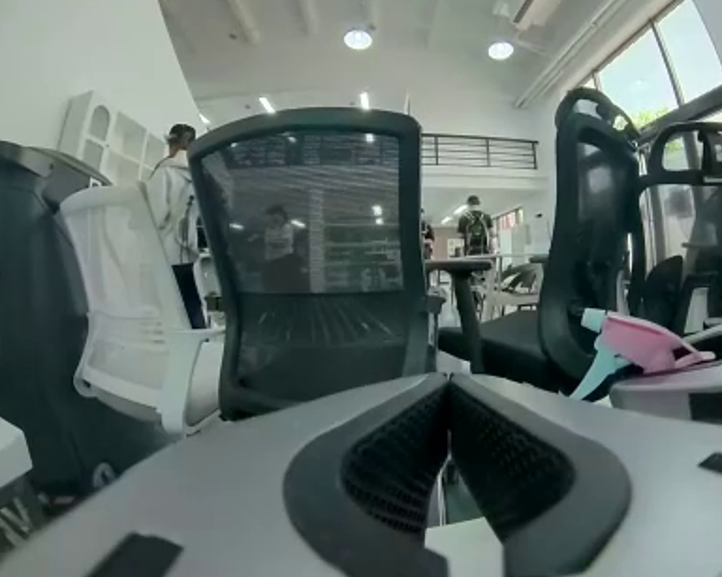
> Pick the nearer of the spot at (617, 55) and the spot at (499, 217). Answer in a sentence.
The spot at (617, 55) is the nearer one.
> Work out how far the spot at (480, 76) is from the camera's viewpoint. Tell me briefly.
Close to 4.33 meters.
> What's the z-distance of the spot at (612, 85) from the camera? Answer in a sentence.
The camera is 2.69 meters from the spot at (612, 85).
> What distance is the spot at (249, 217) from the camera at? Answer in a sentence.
It's about 0.56 meters away.
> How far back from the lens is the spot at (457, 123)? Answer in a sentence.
The camera is 4.72 meters from the spot at (457, 123).
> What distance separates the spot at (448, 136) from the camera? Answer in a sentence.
The camera is 4.73 meters from the spot at (448, 136).
